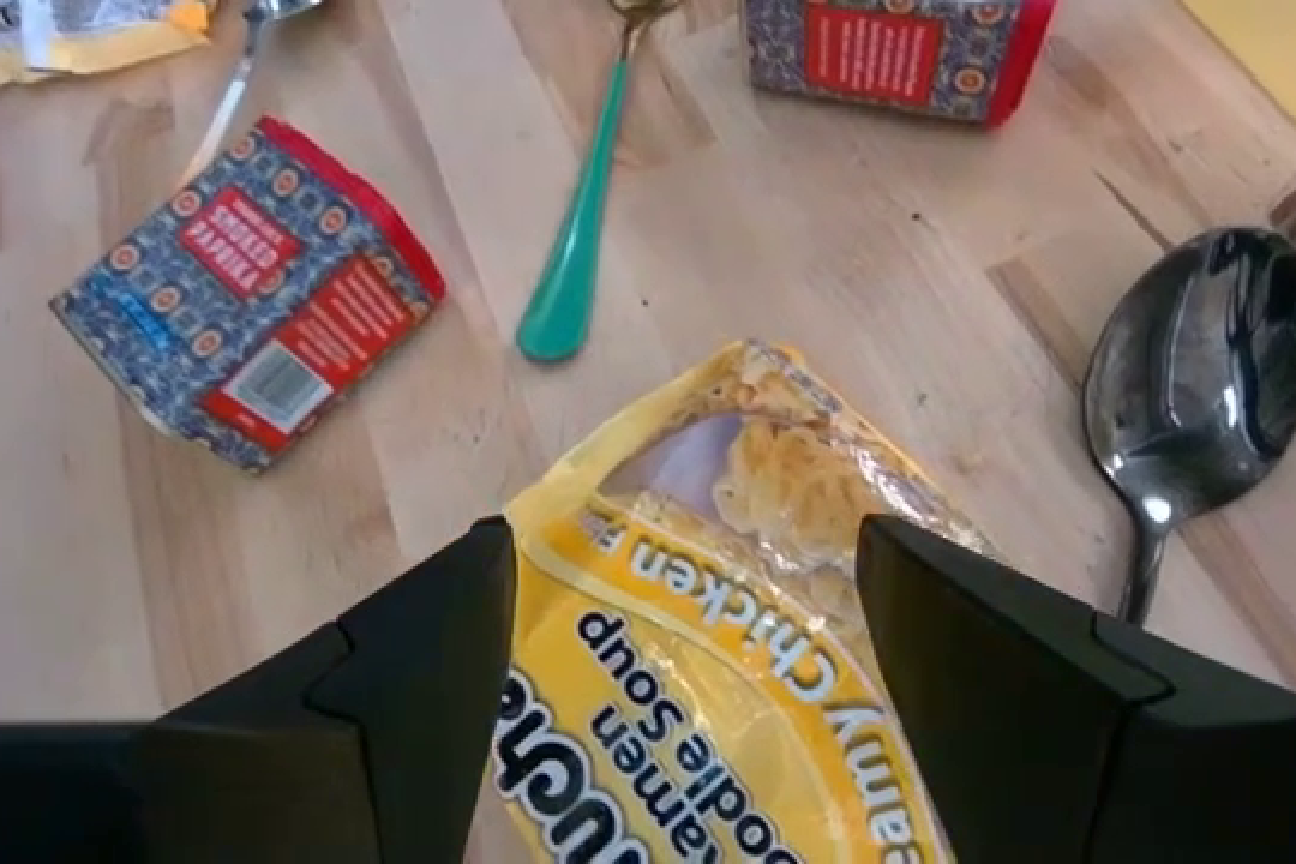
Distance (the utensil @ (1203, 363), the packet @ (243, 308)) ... 23.0 centimetres.
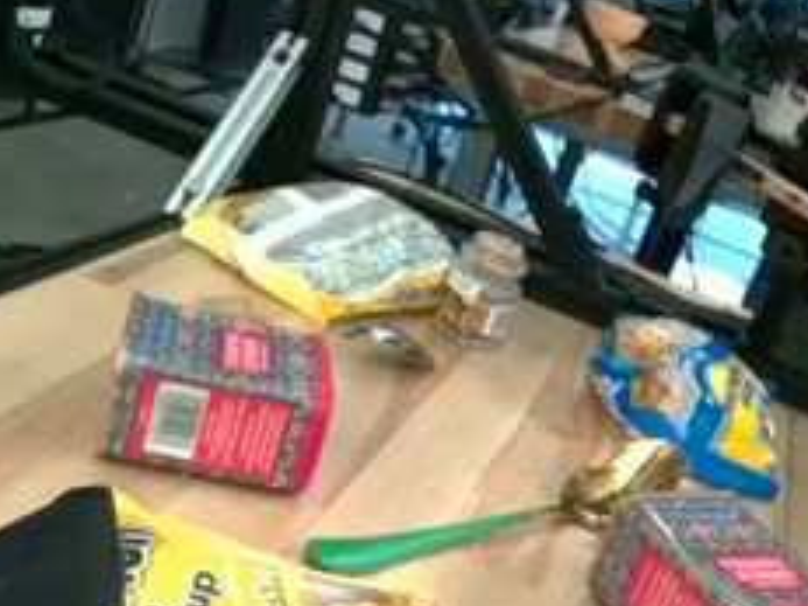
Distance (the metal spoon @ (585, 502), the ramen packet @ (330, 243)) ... 22.0 centimetres.
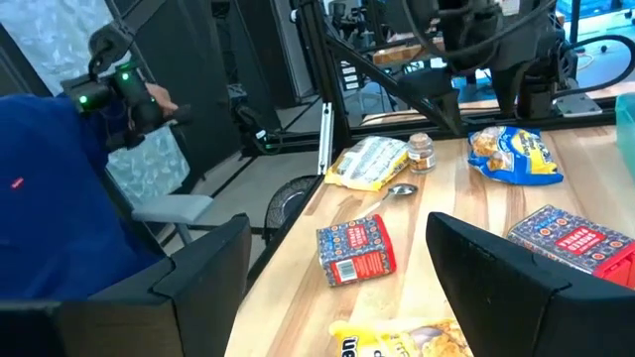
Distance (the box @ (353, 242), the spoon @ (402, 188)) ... 16.5 centimetres.
